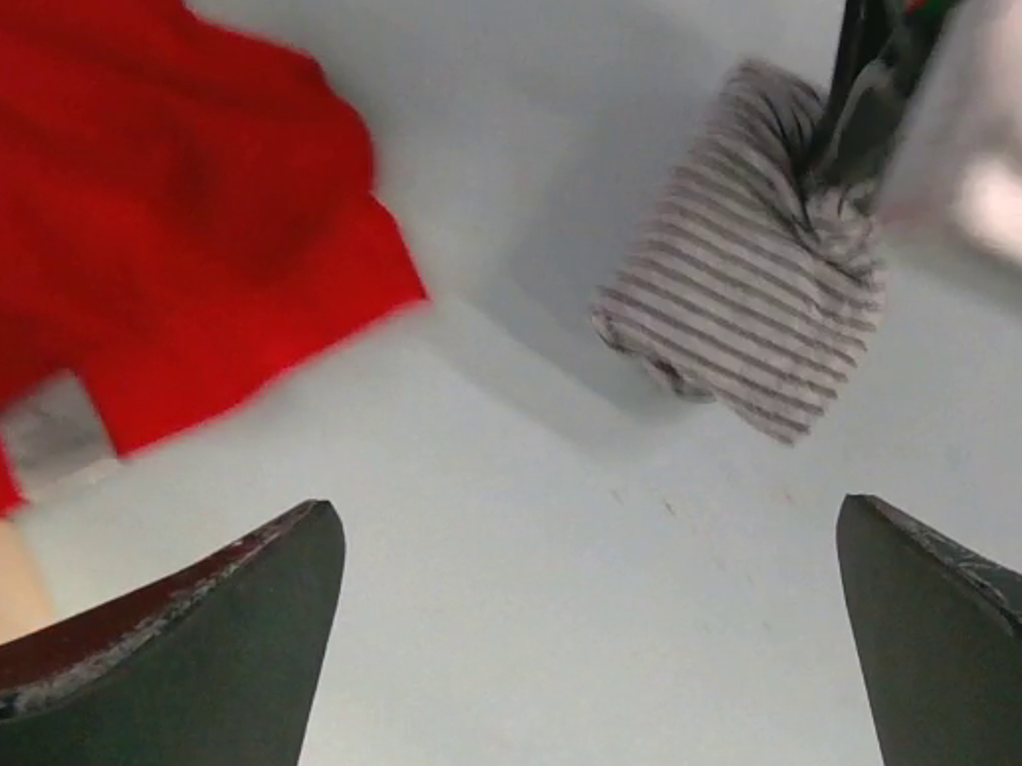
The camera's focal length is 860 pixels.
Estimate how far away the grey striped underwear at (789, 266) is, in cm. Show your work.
True span ≈ 7.1 cm
Edge pixels: (666, 192), (877, 319)
Span in the image = √((877 − 666)² + (319 − 192)²) = 246 px
Distance from the camera = focal length × true span / span in the image = 860 × 7.1 / 246 = 24.8 cm
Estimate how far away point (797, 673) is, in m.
0.279
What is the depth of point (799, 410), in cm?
24.7
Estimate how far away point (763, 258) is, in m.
0.239
